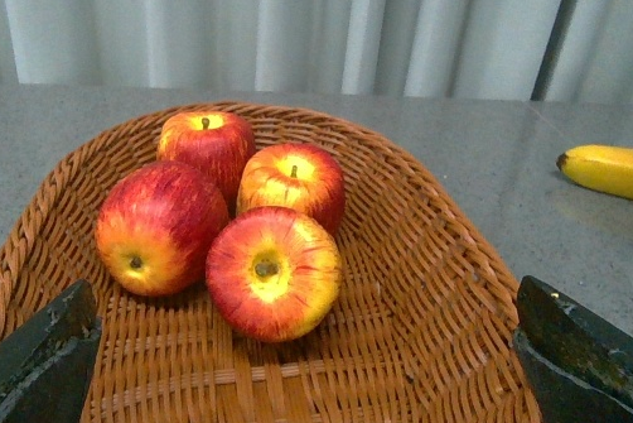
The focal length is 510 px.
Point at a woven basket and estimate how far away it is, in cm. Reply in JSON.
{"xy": [405, 383], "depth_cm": 24.6}
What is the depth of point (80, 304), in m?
0.089
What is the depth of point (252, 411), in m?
0.235
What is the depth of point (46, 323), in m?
0.082
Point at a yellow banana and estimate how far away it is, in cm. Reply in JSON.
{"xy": [614, 171], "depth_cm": 42.2}
